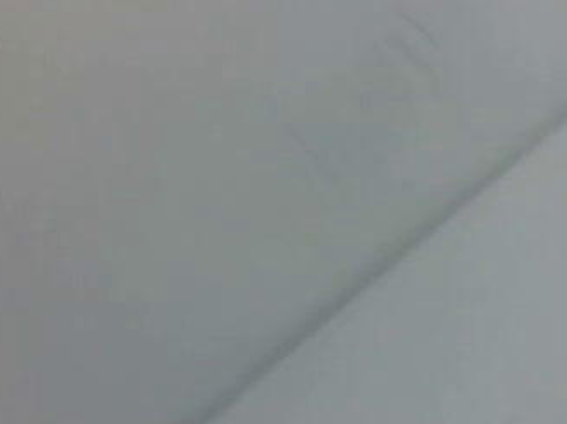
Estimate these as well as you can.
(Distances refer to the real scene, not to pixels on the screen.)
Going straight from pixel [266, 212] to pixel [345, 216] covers 5.2 cm.
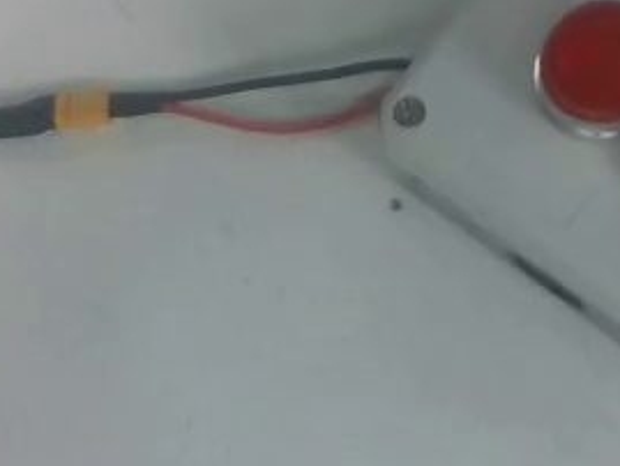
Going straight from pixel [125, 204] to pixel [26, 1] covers 6.7 cm.
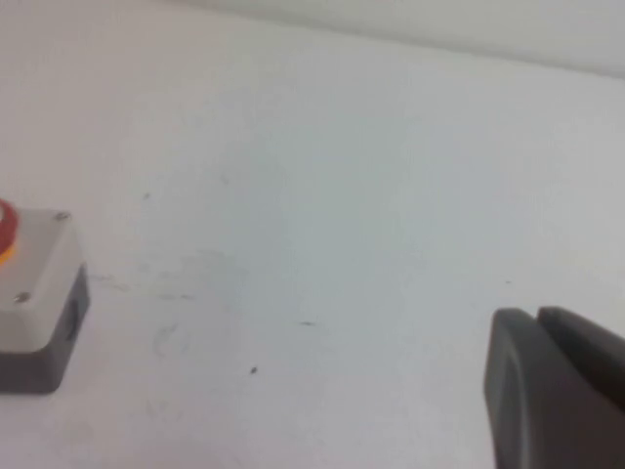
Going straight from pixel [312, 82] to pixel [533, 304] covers 33.2 cm.
